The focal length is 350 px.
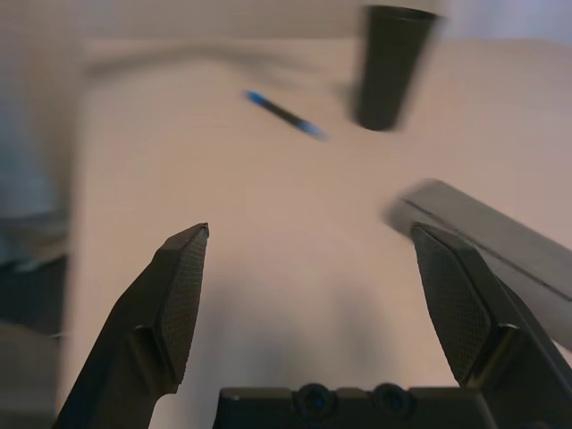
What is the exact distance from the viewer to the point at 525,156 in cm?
39.7

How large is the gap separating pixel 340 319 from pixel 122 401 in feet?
0.52

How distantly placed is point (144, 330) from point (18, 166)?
3.330ft

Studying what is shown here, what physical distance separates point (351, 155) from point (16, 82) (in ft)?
2.64

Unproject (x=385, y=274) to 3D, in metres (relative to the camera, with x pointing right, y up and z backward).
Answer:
(0.073, -0.042, -0.245)

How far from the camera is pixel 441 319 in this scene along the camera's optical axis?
10.2 centimetres

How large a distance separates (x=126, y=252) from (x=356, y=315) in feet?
0.51

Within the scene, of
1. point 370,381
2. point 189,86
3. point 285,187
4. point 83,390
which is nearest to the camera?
point 83,390

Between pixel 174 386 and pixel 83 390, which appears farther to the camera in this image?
pixel 174 386

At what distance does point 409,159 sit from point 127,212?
278mm

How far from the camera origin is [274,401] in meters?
0.06

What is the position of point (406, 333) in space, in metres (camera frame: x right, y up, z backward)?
(0.076, -0.073, -0.212)

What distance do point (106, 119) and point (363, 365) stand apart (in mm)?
344

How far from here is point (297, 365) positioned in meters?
0.19

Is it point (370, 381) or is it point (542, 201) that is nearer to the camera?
point (370, 381)

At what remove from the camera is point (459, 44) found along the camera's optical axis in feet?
2.64

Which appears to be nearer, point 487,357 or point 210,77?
point 487,357

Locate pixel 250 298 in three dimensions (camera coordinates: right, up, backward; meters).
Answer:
(-0.019, -0.052, -0.217)

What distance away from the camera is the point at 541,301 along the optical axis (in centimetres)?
22.0

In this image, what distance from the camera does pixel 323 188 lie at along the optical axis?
0.32 m

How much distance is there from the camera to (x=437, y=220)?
24.9 centimetres

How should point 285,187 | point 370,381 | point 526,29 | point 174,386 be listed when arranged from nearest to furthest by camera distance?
1. point 174,386
2. point 370,381
3. point 285,187
4. point 526,29

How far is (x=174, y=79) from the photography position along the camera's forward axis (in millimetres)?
473
